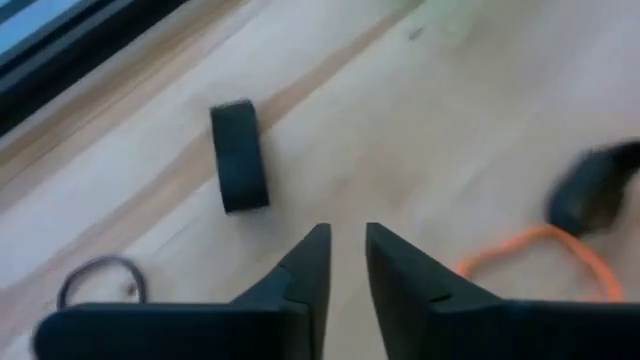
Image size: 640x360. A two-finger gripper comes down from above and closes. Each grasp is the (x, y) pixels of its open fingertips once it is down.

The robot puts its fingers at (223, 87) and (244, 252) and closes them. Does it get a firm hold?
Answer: Yes

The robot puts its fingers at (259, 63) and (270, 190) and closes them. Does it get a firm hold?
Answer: No

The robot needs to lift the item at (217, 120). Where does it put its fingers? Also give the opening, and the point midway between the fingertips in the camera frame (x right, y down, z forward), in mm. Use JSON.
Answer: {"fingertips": [[202, 170], [288, 154]], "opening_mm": 43, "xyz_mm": [-38, -10, 160]}

